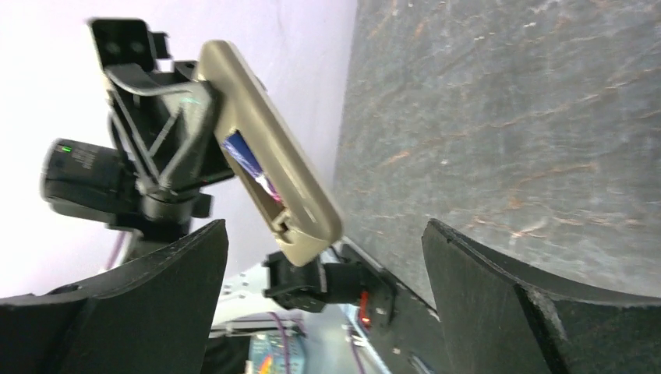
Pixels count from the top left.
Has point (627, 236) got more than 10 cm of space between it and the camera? yes
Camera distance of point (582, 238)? 22.9 cm
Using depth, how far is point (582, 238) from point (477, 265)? 18.9 cm
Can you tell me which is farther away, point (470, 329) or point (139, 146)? point (139, 146)
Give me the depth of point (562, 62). 25.4 cm
